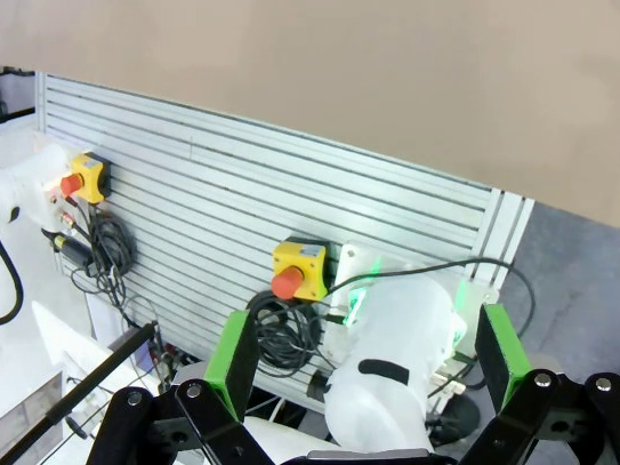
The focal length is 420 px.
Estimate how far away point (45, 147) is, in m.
0.746
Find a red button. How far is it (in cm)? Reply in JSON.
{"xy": [286, 282], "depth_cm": 56.4}
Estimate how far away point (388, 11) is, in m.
0.366
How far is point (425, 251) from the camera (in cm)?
59.4
